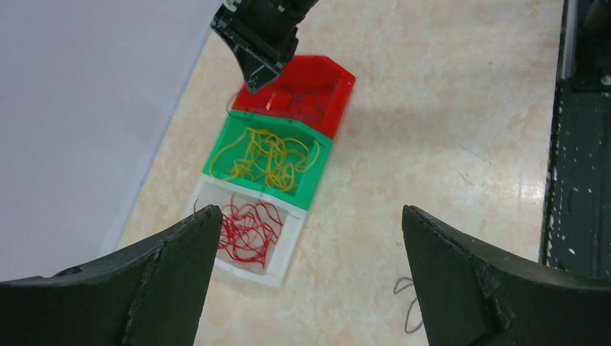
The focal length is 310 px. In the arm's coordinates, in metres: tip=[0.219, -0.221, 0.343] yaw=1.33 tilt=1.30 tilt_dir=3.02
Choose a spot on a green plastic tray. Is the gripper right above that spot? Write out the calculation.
Green plastic tray: at (285, 127)
Spot straight below the gripper: (405, 273)
Error right in the picture ≈ -0.147 m
Error up in the picture ≈ 0.217 m
Picture right, in the arm's axes = (cos(yaw), sin(yaw)) = (cos(1.33), sin(1.33)) = (0.238, 0.971)
Picture up, in the arm's axes = (-sin(yaw), cos(yaw)) = (-0.971, 0.238)
Move = error right · picture right + error up · picture up = -0.147 · (0.238, 0.971) + 0.217 · (-0.971, 0.238) = (-0.246, -0.091) m
New position = tip + move = (0.219, -0.221) + (-0.246, -0.091) = (-0.027, -0.312) m
Length of the move = √((-0.246)² + (-0.091)²) = 0.262 m
Lined up (within 0.02 m)? 0.262 ≥ 0.02, so no
